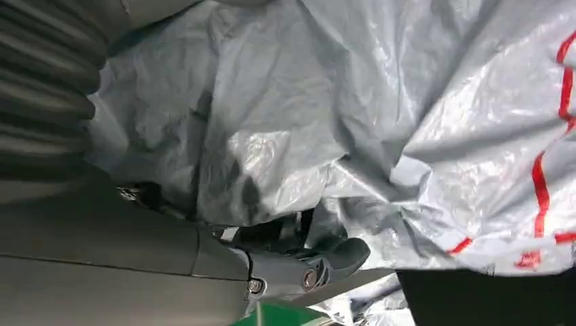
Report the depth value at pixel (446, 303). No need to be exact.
roughly 26 cm

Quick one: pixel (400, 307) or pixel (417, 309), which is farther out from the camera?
pixel (400, 307)

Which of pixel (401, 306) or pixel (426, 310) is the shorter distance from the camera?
pixel (426, 310)

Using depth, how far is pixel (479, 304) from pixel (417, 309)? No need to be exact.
roughly 5 cm

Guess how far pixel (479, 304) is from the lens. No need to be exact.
roughly 25 cm

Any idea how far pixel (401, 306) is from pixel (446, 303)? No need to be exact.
roughly 11 cm

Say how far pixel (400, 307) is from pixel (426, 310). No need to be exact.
roughly 10 cm

